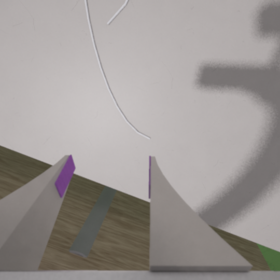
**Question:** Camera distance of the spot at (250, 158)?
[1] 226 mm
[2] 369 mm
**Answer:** 2

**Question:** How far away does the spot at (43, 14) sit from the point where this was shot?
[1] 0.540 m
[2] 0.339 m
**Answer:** 2

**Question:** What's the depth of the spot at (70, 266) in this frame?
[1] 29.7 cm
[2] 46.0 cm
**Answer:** 2

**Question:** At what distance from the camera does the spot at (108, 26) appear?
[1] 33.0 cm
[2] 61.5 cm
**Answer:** 1

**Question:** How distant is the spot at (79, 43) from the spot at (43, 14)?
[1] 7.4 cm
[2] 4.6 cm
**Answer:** 1

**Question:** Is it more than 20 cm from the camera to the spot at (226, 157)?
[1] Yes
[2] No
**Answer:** 1

